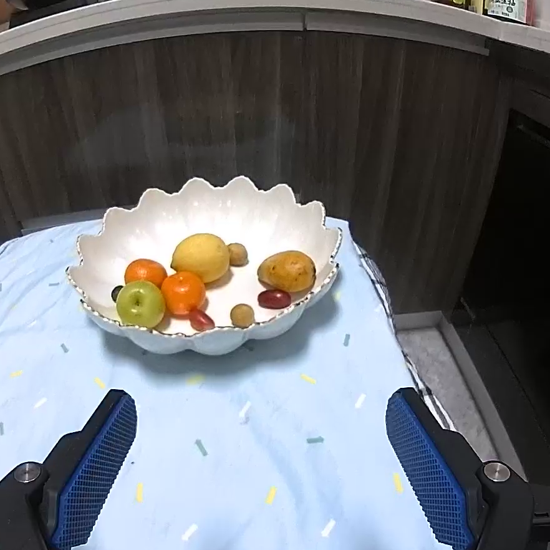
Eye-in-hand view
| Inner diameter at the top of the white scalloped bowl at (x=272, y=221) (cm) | 26.9 |
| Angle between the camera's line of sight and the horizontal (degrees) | 38 |
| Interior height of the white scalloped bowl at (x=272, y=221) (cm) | 6.0 |
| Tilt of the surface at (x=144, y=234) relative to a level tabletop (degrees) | 51 |
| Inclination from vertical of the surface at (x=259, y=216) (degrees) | 43 |
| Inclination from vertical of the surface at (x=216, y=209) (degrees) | 44 |
